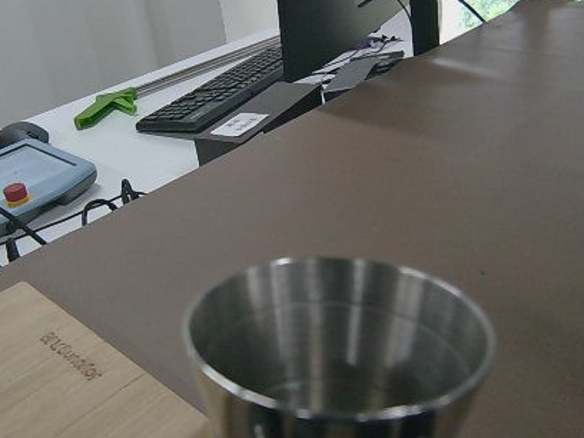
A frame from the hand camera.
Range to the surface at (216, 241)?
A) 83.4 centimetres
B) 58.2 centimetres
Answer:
B
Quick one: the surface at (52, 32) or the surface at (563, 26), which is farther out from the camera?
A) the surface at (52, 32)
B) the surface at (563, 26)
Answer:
A
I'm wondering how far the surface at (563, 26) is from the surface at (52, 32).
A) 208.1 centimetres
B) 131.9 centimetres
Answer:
A
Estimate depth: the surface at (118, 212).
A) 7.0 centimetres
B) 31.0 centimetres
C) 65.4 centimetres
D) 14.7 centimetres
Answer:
C
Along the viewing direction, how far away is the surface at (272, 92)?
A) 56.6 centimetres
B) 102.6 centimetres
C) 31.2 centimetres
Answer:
B
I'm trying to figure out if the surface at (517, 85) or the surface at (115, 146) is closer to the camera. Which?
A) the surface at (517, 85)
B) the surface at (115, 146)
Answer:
A
